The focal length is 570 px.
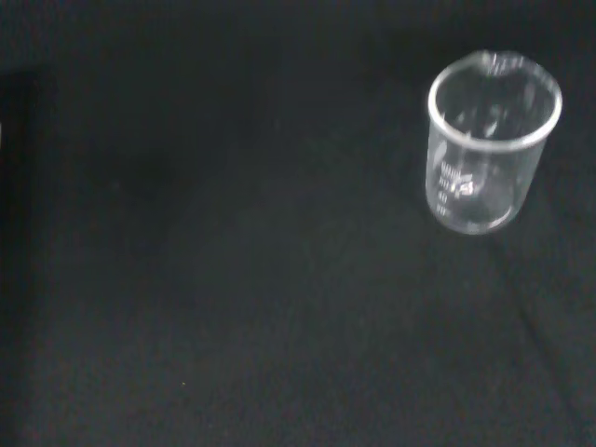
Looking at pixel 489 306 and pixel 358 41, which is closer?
pixel 489 306

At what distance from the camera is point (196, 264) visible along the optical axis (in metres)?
0.312

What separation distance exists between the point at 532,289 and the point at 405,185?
85 mm

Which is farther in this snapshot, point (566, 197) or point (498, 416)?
point (566, 197)

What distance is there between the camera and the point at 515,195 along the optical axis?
27.3 centimetres

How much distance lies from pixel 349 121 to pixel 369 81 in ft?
0.110

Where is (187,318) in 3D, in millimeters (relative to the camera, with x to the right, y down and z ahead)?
(-59, 49, 297)

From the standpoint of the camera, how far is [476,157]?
0.805 feet

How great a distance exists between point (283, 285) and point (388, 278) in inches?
2.15

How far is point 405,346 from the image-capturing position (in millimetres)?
272

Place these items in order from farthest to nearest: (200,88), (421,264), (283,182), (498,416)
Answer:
(200,88)
(283,182)
(421,264)
(498,416)

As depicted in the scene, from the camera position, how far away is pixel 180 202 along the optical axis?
13.19 inches

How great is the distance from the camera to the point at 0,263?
1.091ft

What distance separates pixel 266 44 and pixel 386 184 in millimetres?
143

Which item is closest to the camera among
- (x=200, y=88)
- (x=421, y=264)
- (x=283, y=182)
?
(x=421, y=264)

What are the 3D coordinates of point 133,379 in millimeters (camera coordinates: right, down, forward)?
(-83, 77, 285)

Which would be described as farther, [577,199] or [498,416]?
[577,199]

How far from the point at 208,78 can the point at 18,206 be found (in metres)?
0.144

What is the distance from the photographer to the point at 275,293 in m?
0.296

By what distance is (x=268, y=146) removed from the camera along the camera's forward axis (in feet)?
1.135

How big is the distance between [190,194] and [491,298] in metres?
0.177

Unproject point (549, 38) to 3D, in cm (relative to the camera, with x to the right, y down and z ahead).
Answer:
(15.4, -11.5, 35.5)

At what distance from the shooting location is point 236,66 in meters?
0.385
